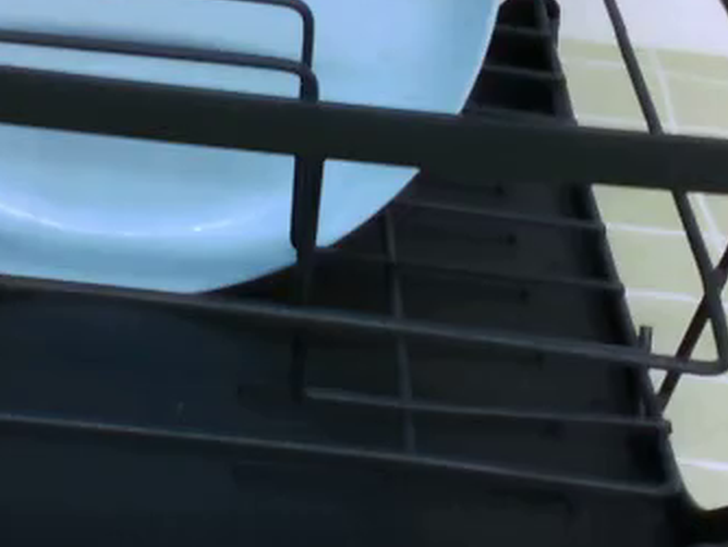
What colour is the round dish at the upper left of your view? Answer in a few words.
Light blue.
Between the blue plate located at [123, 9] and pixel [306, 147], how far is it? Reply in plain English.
Around 0.115 meters, point to point.
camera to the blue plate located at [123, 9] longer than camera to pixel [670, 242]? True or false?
False.
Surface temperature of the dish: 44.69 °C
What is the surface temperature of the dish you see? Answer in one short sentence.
The dish's surface temperature is 44.69 °C.
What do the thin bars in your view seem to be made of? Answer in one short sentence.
They seem to be made of metal wire with a dark coating.
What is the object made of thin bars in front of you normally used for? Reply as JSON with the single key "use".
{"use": "holding washed dishes while they drain and dry"}
